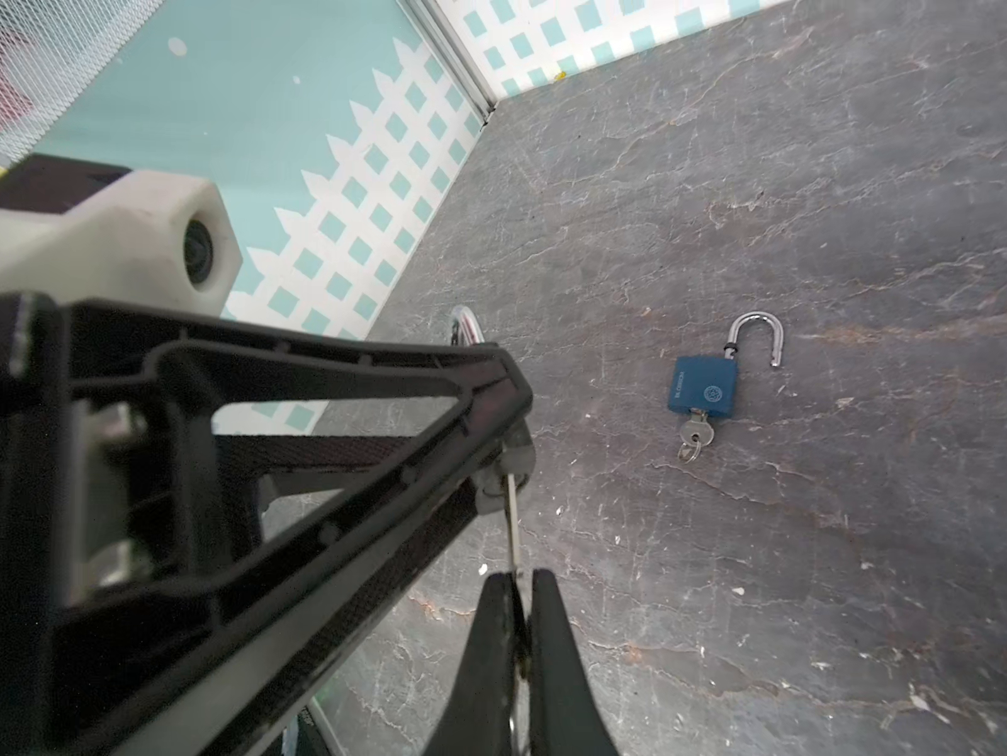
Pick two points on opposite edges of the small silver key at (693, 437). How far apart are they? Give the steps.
True size ≈ 3.0 cm
Opposite edges: (679, 458), (707, 418)
Size in the image = √((707 − 679)² + (458 − 418)²) = 49 px
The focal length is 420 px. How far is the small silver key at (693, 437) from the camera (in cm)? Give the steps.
Depth = focal length × true size ÷ size in the image = 420 × 3.0 ÷ 49 = 25.7 cm
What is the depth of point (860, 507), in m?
0.211
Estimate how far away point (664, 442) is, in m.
0.282
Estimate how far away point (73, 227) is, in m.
0.099
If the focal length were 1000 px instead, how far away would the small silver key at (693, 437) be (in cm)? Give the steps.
Depth = focal length × true size ÷ size in the image = 1000 × 3.0 ÷ 49 = 61.2 cm
